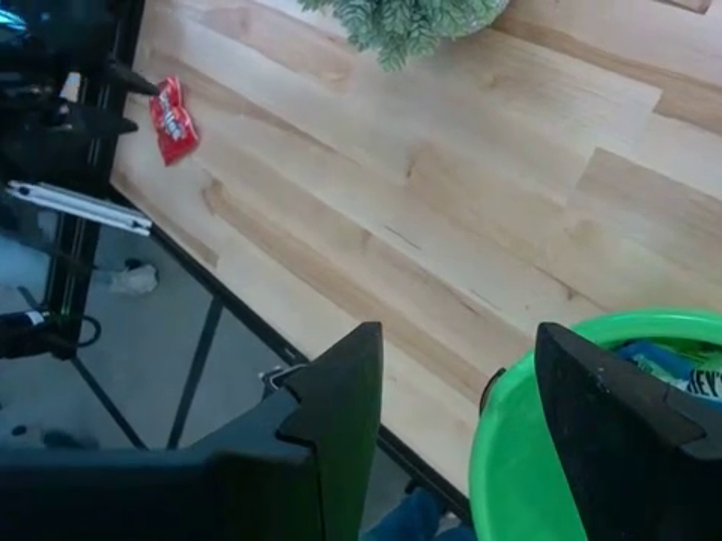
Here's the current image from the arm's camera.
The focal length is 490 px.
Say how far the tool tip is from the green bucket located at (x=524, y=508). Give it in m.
approximately 0.174 metres
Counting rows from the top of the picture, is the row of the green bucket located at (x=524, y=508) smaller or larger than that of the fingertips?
larger
